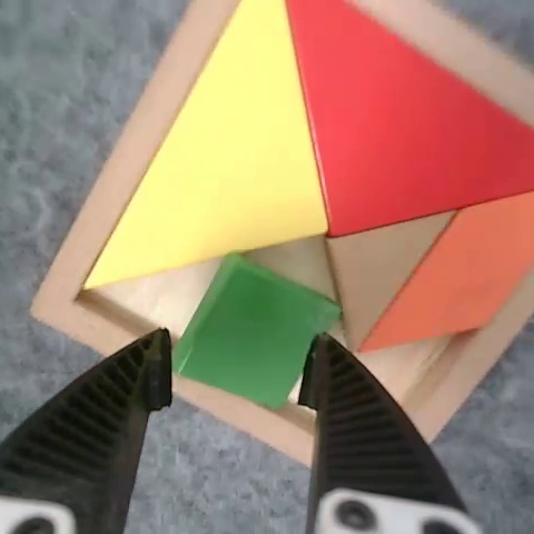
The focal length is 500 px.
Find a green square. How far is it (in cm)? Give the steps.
Position in the image: (253, 327)
Edges: (225, 390), (286, 279)
Size in the image = sqrt((286 - 225)^2 + (390 - 279)^2) = 127 px
True size ≈ 3.7 cm
Distance from the camera = focal length * true size / size in the image = 500 * 3.7 / 127 = 14.6 cm
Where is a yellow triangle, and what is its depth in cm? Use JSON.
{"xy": [230, 184], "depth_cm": 13.6}
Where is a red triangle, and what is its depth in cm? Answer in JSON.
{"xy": [412, 145], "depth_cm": 13.1}
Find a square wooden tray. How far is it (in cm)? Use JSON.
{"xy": [431, 375], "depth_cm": 14.9}
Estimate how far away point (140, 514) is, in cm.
16.6
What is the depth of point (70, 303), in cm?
14.7
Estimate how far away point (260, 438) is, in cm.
15.3
